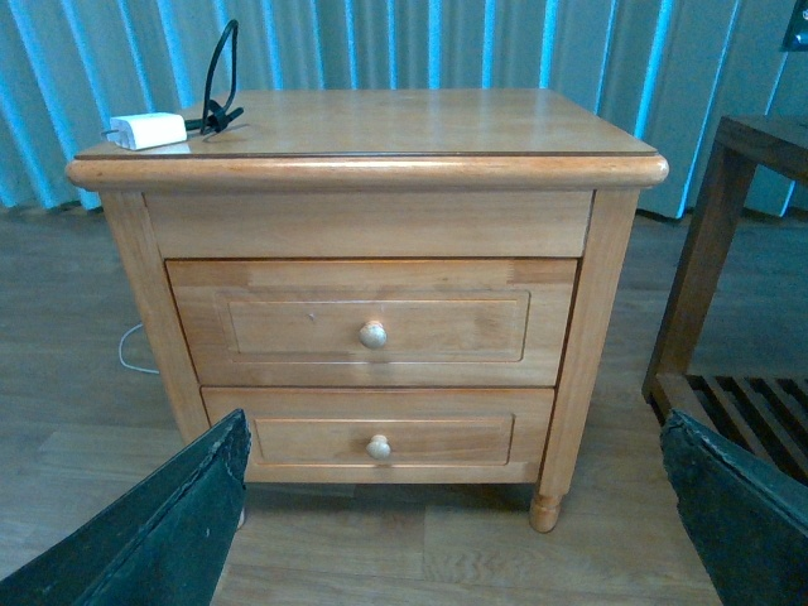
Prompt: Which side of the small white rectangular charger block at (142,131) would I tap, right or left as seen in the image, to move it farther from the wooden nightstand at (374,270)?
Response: right

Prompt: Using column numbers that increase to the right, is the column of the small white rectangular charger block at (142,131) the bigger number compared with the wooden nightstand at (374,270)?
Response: no

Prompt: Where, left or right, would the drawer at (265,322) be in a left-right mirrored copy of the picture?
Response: right

